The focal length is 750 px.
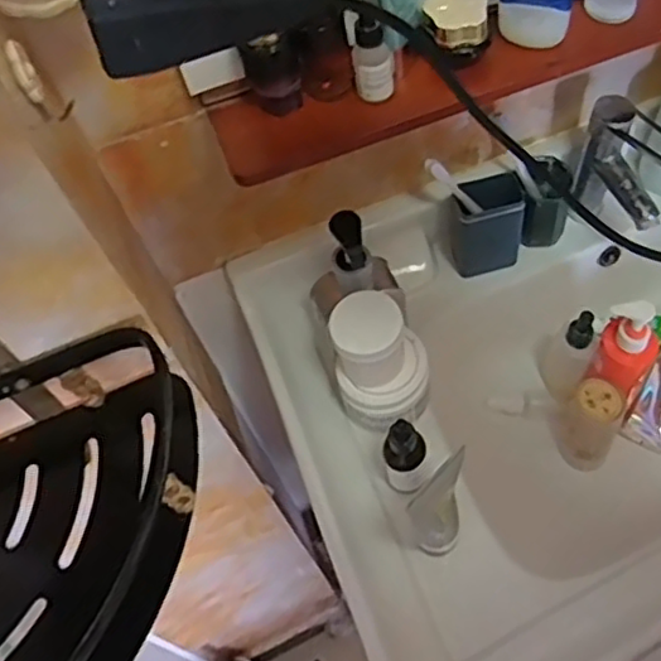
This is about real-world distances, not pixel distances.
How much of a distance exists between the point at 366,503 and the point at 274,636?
70.1 cm

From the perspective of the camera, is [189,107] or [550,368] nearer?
[189,107]

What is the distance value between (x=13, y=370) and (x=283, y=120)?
0.826ft

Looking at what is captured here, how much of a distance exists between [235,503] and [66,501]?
1.026ft

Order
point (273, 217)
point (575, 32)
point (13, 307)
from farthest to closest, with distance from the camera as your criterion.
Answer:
point (273, 217), point (575, 32), point (13, 307)

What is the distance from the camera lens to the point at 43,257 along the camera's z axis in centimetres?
46.4

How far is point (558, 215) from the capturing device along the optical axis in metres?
0.803

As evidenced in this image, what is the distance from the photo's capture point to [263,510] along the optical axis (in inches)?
35.81

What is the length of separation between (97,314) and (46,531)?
0.482 ft

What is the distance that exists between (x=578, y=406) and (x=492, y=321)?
0.469ft

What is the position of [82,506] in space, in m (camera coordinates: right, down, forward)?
(-0.158, 0.109, 0.561)

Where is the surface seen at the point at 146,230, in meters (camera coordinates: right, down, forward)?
(-0.160, -0.095, 0.705)

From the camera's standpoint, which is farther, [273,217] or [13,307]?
[273,217]

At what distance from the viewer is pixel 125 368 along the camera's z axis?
0.593 metres

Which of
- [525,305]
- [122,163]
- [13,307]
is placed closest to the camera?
[13,307]

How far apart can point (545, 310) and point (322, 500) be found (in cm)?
34.0

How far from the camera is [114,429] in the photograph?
1.911 ft

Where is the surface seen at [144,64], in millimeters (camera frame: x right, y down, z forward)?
(-59, -86, 242)

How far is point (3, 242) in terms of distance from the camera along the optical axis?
446 millimetres

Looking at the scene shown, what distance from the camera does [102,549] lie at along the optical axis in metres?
0.548

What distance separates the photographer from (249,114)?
1.929ft

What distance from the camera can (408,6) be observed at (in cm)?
54.9
